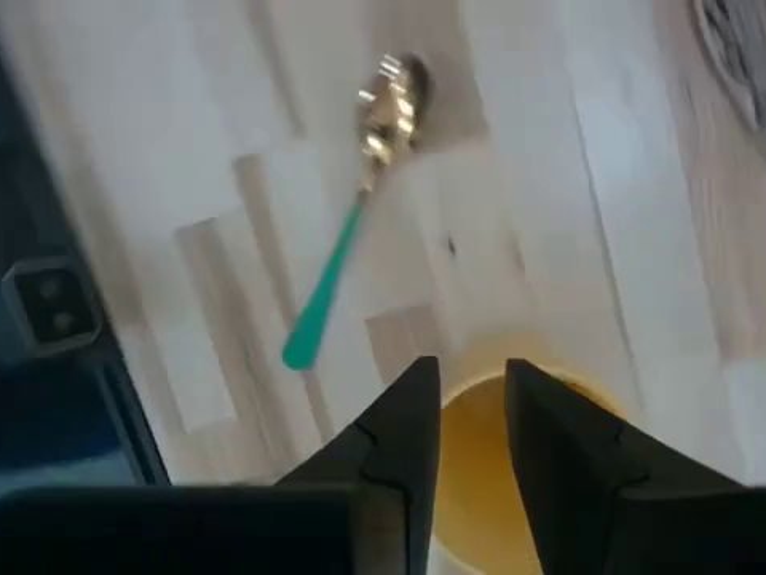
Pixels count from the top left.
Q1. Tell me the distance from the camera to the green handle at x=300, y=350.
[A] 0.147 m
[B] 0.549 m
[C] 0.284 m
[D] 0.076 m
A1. C

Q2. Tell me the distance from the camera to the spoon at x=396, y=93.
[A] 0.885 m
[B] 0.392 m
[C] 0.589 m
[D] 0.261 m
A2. D

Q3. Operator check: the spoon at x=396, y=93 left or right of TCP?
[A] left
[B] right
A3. A

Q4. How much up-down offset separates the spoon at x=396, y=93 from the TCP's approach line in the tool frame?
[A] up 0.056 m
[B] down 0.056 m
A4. A

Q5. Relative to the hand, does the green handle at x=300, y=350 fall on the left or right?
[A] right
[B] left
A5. B

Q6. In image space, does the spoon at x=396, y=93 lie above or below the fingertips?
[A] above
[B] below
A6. A

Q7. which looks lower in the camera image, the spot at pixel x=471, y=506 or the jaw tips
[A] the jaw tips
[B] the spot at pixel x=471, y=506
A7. B

